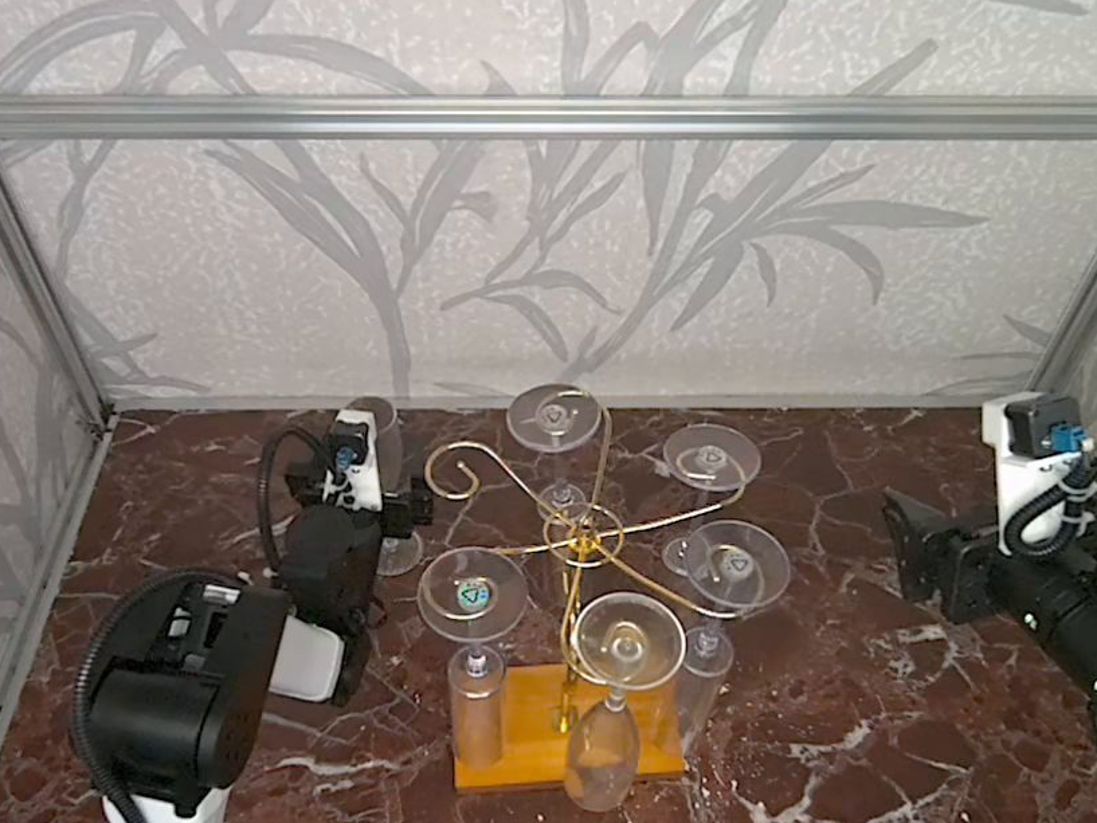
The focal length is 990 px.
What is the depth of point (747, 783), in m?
0.93
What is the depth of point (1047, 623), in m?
0.57
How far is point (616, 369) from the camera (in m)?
1.25
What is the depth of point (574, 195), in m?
1.06
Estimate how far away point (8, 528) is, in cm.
109.9
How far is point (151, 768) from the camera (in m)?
0.57
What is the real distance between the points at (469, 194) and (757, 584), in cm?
58.9
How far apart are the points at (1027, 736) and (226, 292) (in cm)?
97.6
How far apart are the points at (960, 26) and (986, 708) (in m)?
0.66
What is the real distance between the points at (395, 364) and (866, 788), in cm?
72.6
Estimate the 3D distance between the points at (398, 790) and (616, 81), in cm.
71.0
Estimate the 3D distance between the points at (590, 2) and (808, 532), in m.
0.60
